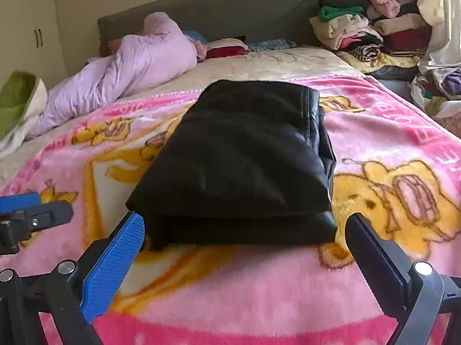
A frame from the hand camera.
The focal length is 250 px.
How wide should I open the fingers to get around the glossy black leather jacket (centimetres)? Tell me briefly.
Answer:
Around 20.7 cm across.
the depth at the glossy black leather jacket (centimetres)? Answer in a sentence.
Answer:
It's about 23.8 cm away.
